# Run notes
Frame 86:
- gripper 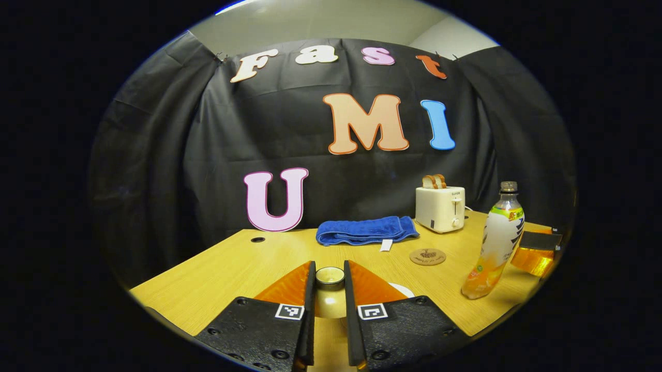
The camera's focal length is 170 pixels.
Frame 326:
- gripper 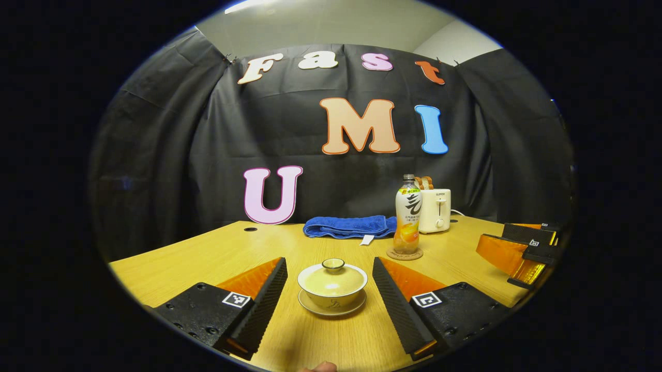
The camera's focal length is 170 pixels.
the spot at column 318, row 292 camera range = 14.3 cm
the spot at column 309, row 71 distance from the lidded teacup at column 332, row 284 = 105.3 cm
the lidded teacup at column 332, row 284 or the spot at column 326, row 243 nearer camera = The lidded teacup at column 332, row 284
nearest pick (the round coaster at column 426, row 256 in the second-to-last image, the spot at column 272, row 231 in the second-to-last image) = The round coaster at column 426, row 256 in the second-to-last image
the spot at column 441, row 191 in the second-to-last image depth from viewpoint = 42.6 cm
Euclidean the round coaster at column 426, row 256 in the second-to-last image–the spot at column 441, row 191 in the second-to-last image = 23.4 cm
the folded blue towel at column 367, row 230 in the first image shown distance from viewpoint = 51.4 cm
